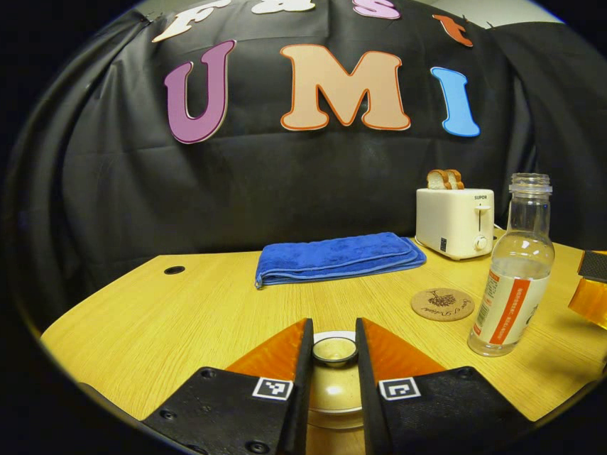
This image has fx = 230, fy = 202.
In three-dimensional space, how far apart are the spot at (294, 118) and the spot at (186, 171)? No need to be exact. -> Roughly 33 cm.
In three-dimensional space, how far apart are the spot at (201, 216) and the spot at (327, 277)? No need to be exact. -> Roughly 40 cm.
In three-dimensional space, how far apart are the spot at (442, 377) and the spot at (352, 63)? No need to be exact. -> Roughly 72 cm.
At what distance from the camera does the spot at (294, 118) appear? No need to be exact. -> Roughly 51 cm.
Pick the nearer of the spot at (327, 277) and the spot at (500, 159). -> The spot at (327, 277).
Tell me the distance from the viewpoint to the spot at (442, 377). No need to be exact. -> Roughly 6 cm.
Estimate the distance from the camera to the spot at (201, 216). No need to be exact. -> Roughly 58 cm.
